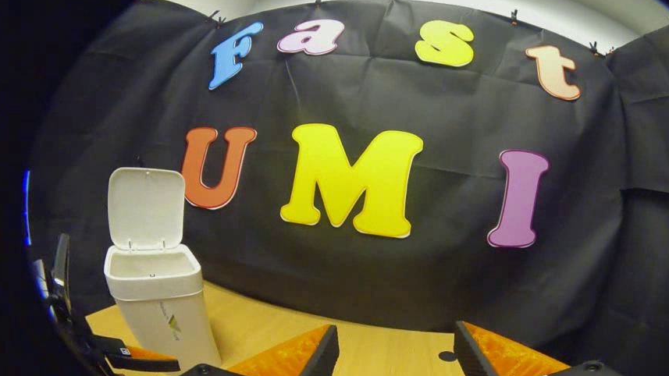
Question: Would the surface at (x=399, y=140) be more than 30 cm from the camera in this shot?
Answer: yes

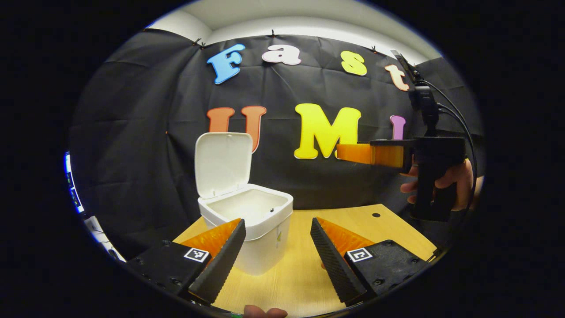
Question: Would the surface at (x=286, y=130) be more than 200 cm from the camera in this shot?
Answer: no

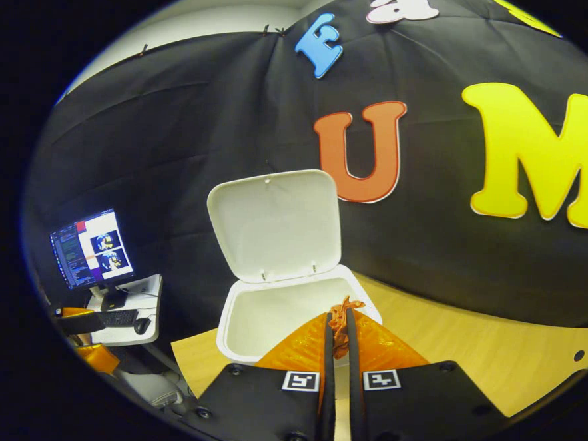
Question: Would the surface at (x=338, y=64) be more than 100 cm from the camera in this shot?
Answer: no

